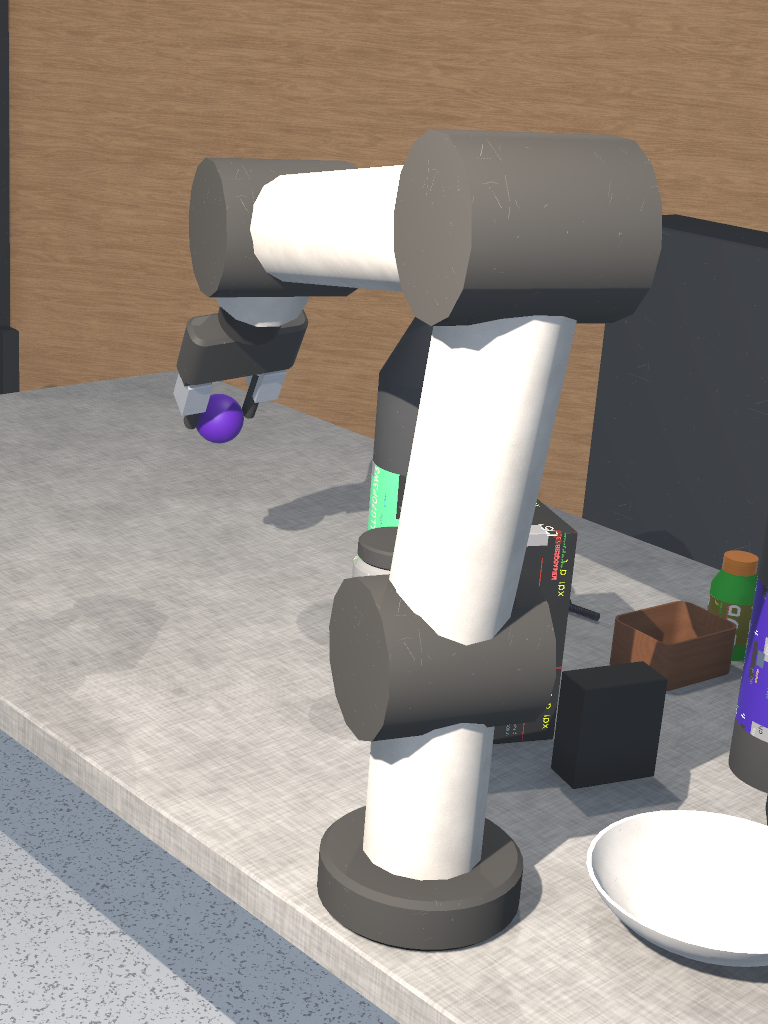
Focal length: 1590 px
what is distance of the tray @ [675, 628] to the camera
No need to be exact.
roughly 143 cm
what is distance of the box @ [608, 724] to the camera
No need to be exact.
roughly 116 cm
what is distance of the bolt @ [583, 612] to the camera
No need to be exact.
roughly 148 cm
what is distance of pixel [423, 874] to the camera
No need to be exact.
roughly 97 cm
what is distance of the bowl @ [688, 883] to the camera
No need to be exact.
roughly 105 cm
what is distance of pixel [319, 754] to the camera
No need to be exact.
roughly 119 cm
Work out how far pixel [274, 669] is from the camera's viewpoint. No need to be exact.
roughly 133 cm
